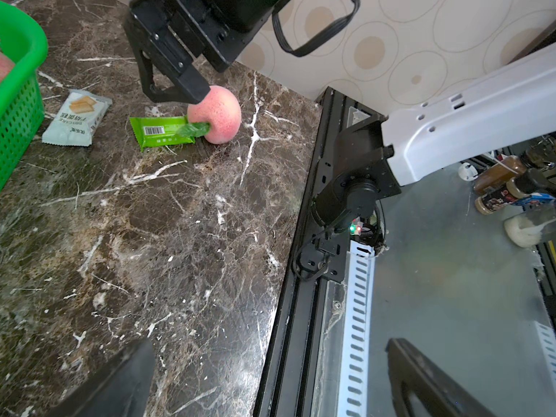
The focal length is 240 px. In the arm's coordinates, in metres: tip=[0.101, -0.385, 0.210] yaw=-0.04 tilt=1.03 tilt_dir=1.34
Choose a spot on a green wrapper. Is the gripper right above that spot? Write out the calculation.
Green wrapper: pixel (154, 130)
Spot straight below the gripper: (212, 357)
Offset right in the picture ≈ -0.115 m
Offset up in the picture ≈ 0.264 m
Picture right, in the arm's axes = (cos(yaw), sin(yaw)) = (cos(-0.04), sin(-0.04)) = (0.999, -0.040)
Picture up, in the arm's axes = (-sin(yaw), cos(yaw)) = (0.040, 0.999)
Move = offset right * picture right + offset up * picture up = -0.115 * (0.999, -0.040) + 0.264 * (0.040, 0.999) = (-0.104, 0.268) m
Goal = tip + move = (0.101, -0.385) + (-0.104, 0.268) = (-0.003, -0.117) m
Length of the move = sqrt((-0.104)^2 + 0.268^2) = 0.287 m
Lined up (within 0.02 m)? 0.287 >= 0.02, so no
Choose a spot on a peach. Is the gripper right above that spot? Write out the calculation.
Peach: pixel (217, 110)
Spot straight below the gripper: (212, 357)
Offset right in the picture ≈ -0.033 m, after correcting for the viewing angle (in raw pixels, the point is right of the landing spot)
Offset up in the picture ≈ 0.274 m
Picture right, in the arm's axes = (cos(yaw), sin(yaw)) = (cos(-0.04), sin(-0.04)) = (0.999, -0.040)
Picture up, in the arm's axes = (-sin(yaw), cos(yaw)) = (0.040, 0.999)
Move = offset right * picture right + offset up * picture up = -0.033 * (0.999, -0.040) + 0.274 * (0.040, 0.999) = (-0.022, 0.275) m
Goal = tip + move = (0.101, -0.385) + (-0.022, 0.275) = (0.079, -0.110) m
Length of the move = sqrt((-0.022)^2 + 0.275^2) = 0.276 m
Lined up (within 0.02 m)? 0.276 >= 0.02, so no
